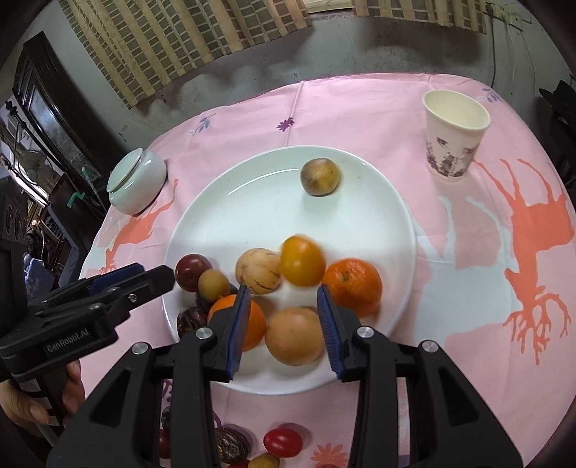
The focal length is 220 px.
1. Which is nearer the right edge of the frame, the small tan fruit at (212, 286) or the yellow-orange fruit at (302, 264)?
the yellow-orange fruit
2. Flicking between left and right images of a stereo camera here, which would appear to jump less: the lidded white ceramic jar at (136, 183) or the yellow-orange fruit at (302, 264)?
the lidded white ceramic jar
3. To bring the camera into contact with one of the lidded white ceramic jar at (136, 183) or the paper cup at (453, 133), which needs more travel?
the lidded white ceramic jar
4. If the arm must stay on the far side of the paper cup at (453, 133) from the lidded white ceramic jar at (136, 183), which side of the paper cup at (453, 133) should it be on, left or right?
right
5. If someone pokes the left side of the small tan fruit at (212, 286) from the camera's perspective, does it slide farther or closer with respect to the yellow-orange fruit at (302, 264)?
closer
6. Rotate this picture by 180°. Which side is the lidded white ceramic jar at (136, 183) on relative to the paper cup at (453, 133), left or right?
right
